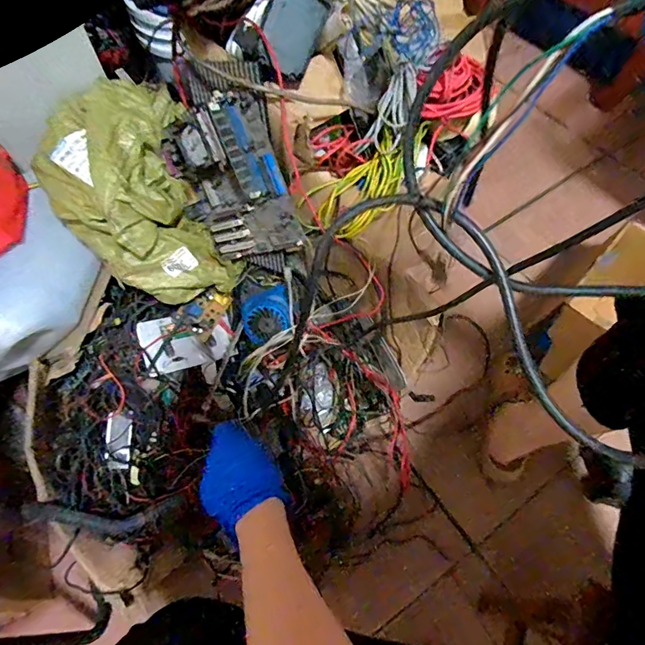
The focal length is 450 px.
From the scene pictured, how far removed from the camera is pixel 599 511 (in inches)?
29.60

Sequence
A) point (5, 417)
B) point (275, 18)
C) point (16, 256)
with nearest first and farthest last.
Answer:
point (275, 18) → point (16, 256) → point (5, 417)

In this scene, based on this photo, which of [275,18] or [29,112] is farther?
[29,112]

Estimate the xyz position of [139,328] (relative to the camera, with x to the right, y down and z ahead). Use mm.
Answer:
(-324, 11, 805)

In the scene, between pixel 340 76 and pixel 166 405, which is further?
pixel 166 405

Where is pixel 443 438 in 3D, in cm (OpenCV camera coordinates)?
(22.8, 21.6, 85.1)

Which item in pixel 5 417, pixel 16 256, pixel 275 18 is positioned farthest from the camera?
pixel 5 417

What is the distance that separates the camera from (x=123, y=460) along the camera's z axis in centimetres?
70.9

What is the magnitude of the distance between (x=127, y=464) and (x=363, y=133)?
638 millimetres

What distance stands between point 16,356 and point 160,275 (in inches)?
9.84

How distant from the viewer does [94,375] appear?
0.766 meters

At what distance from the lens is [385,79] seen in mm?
685

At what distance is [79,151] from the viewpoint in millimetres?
684

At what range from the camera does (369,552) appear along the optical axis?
0.780m

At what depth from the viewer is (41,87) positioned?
824 mm

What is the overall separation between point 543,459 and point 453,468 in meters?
0.154

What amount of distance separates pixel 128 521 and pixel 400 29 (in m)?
0.840

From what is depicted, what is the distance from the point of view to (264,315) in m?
0.850

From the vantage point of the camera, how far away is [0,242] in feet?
2.177

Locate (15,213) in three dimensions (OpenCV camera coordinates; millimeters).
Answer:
(-464, -165, 687)

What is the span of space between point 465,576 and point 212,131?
2.683ft

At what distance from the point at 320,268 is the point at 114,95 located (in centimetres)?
43.3

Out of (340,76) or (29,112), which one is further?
(29,112)
